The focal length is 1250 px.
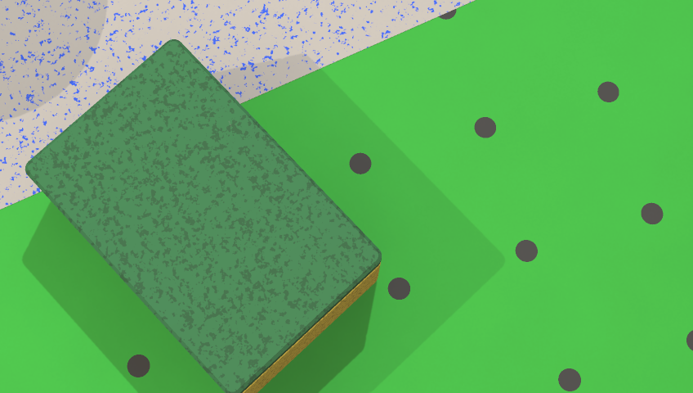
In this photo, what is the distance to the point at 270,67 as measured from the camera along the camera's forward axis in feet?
1.34

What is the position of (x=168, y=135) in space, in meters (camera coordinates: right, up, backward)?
(-0.051, 0.018, -0.363)

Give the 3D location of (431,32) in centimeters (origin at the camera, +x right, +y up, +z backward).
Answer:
(2.8, 5.4, -41.1)

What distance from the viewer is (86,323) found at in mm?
389

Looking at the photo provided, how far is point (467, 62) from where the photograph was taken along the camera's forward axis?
40.9 centimetres

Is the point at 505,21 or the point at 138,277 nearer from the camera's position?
the point at 138,277

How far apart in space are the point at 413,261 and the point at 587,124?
2.85 inches

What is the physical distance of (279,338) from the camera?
13.79 inches

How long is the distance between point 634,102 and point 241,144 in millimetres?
132

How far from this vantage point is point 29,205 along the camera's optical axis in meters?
0.40

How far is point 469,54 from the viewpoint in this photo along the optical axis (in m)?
0.41

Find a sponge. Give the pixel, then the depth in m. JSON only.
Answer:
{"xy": [207, 219], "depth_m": 0.357}

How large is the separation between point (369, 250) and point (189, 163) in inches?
2.27

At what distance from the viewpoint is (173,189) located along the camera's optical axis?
0.36m

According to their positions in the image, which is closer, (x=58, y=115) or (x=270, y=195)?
(x=270, y=195)

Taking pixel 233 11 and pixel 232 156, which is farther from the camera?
pixel 233 11

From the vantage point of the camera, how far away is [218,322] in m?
0.35
